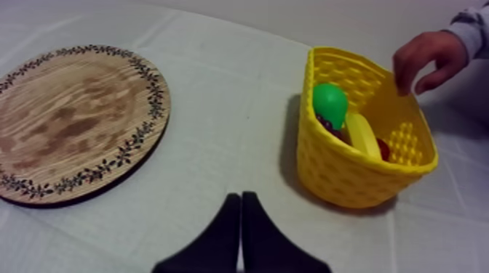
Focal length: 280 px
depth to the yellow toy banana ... 352 millimeters.
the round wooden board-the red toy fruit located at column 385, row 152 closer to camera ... The round wooden board.
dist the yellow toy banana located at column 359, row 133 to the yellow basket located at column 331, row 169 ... 100 millimeters.
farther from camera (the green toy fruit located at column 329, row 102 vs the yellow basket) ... The green toy fruit.
